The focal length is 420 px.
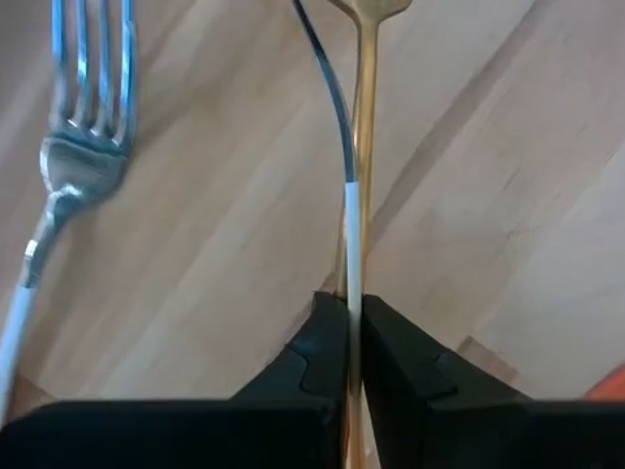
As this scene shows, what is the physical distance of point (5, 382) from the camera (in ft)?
0.46

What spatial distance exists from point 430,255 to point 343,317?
5.8cm

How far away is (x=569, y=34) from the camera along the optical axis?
12.8 centimetres

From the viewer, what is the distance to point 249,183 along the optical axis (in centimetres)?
13.4

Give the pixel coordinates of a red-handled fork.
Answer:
[57,196]

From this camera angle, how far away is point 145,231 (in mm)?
136

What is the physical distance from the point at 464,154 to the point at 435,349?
79mm

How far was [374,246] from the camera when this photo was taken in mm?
137

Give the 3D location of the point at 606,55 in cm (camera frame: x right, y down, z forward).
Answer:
(9.1, -5.5, 12.9)

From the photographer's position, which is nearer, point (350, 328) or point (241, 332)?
point (350, 328)

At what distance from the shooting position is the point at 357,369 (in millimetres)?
93

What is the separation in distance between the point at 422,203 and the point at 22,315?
0.14 metres

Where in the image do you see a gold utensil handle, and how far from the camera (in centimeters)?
[366,145], 12.9 centimeters

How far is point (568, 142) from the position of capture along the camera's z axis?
132 mm

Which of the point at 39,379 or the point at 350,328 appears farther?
the point at 39,379

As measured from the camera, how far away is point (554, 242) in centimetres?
13.6

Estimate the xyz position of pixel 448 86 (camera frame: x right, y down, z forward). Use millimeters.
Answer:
(42, -46, 130)

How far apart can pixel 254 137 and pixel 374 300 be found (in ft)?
0.21
